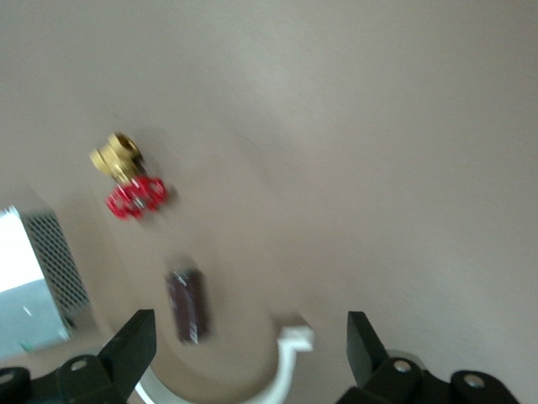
the red-and-brass valve range from camera	272 mm
the red-and-brass valve horizontal offset from tool tip	102 mm to the left
required vertical end effector shift to the red-and-brass valve, wrist frame	62 mm up
approach-axis distance from the gripper tips to the dark brown electrolytic capacitor	137 mm
lateral correction for the dark brown electrolytic capacitor	70 mm to the left
